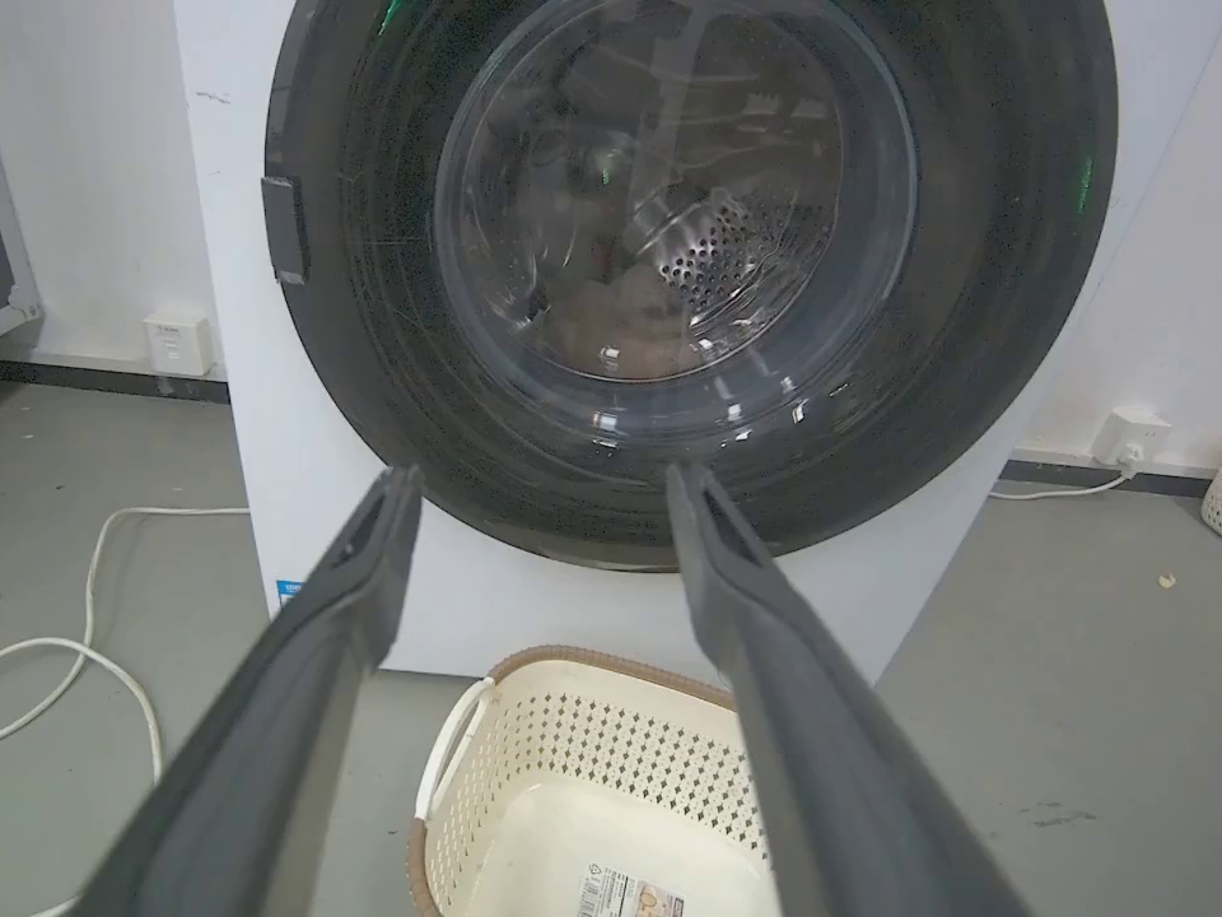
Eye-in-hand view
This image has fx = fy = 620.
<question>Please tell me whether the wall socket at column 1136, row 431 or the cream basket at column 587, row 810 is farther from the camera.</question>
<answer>The wall socket.</answer>
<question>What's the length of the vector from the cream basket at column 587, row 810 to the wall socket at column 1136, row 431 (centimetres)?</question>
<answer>118 cm.</answer>
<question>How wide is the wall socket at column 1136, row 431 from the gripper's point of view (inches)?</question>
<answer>4 in.</answer>
